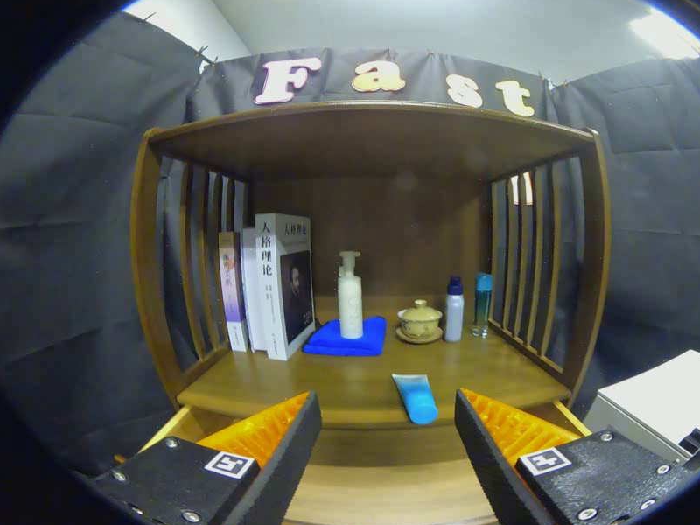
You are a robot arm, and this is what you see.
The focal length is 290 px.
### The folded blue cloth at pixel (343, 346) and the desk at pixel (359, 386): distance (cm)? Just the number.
11.8

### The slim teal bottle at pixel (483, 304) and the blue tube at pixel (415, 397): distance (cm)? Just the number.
30.3

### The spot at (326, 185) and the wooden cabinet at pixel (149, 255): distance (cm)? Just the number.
41.7

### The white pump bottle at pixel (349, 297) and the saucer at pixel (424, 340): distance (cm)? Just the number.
16.6

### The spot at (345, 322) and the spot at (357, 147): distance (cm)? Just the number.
34.9

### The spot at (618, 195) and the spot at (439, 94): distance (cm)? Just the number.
84.1

